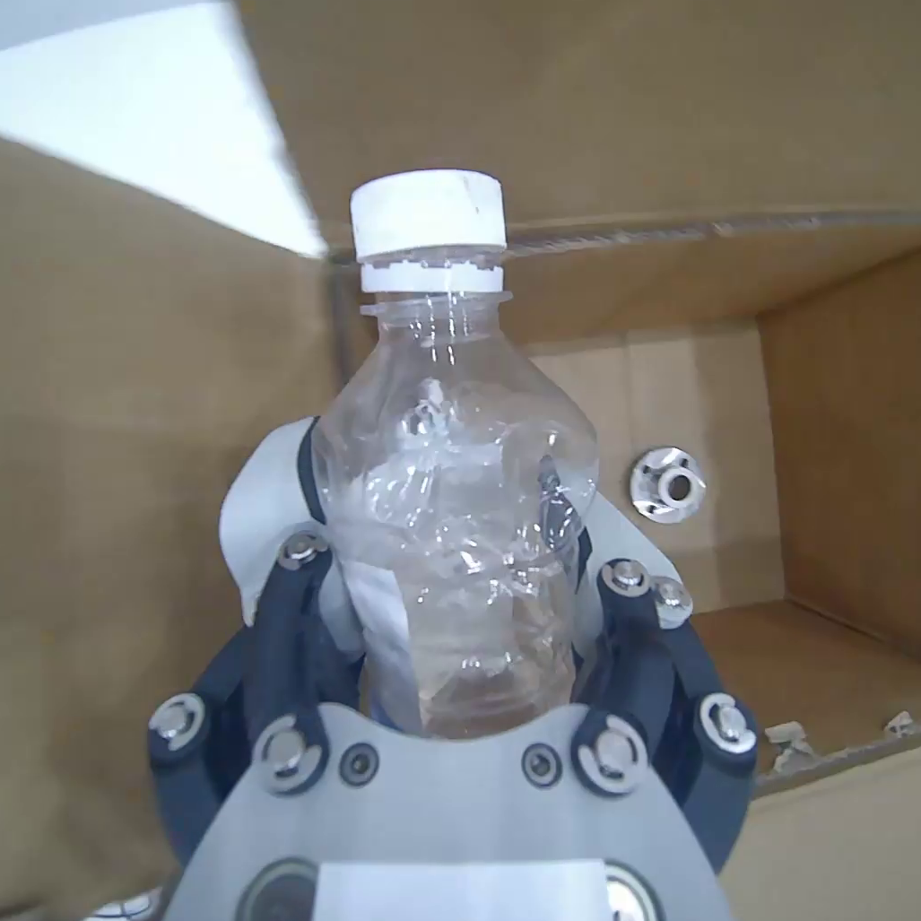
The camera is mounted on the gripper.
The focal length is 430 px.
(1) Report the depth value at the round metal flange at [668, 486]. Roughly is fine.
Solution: 31 cm
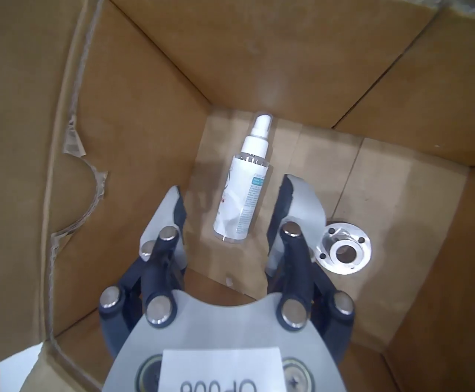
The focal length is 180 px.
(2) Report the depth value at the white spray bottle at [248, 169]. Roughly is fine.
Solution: 18 cm
